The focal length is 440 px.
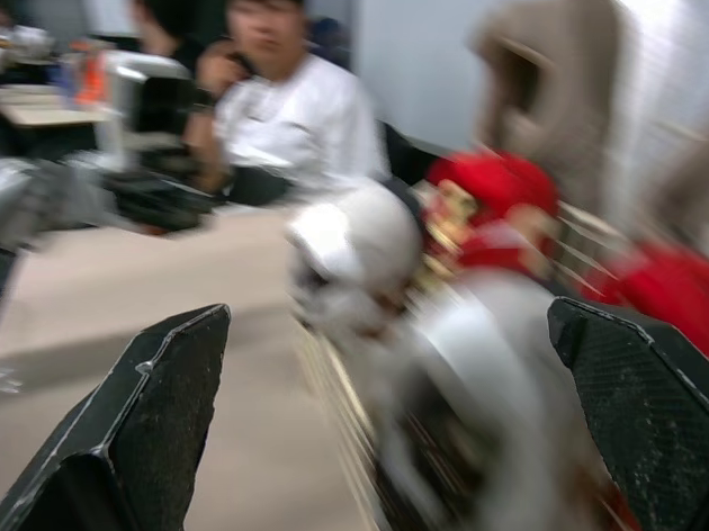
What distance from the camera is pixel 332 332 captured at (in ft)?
0.792

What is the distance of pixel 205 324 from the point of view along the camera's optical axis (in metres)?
0.089

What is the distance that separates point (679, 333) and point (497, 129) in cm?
23.6

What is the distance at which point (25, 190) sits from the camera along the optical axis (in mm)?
301

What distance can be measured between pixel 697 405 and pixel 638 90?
24.4 centimetres

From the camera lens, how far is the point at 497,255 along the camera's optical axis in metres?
0.221

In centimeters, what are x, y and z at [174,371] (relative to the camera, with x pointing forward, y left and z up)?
(7.3, 3.0, -1.8)

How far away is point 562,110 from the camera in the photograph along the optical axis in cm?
23.6

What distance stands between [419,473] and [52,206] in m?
0.322

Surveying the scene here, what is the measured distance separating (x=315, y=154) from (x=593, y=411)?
973mm

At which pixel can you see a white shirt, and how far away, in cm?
(295, 120), 99.0 cm

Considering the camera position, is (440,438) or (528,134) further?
(528,134)

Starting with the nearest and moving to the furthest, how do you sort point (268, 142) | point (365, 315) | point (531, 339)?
point (531, 339)
point (365, 315)
point (268, 142)

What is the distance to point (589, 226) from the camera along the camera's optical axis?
222 mm

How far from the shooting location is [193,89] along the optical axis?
0.286 meters

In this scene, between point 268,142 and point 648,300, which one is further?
point 268,142

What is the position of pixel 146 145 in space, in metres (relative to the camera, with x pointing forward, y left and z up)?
(0.296, 0.141, 0.081)

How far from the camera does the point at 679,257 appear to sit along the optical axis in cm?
15.4
